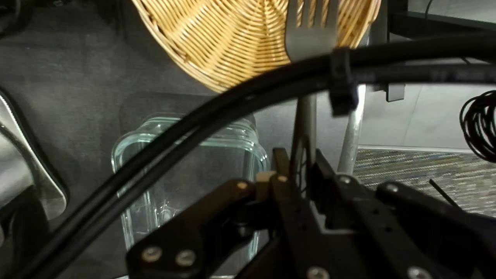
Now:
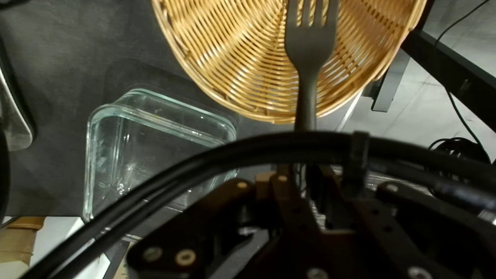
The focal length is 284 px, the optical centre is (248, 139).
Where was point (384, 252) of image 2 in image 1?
on the gripper
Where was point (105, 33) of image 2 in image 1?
[109, 74]
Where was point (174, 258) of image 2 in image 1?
on the gripper
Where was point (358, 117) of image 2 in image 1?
[376, 113]
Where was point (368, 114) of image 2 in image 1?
[385, 107]
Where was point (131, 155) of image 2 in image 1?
[161, 190]
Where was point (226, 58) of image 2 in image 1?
[224, 55]
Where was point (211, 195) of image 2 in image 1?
on the gripper
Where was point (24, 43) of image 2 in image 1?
[41, 109]
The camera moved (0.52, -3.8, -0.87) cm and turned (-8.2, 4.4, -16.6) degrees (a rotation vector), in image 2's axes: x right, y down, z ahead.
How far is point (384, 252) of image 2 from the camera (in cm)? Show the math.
In image 1: it moves with the camera, so can't triangulate
Estimated depth ≈ 7.7 cm
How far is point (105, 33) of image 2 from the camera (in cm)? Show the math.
In image 1: (109, 74)
Lens distortion: small
Without the rotation = (109, 74) rotated by (8.2, -4.4, 16.6) degrees = (106, -19)
Disparity in y = -19 - 33 = -52 px
Pixels from centre = -19 - 139 = -158 px
Depth = (focal length × move down - pixels from centre × move ahead) / disparity = (284 × (-3.8) - (-158) × (-0.87)) / (-52) = (-1079.2 - 137.46) / (-52) = -1216.66 / (-52) = 23.4 cm
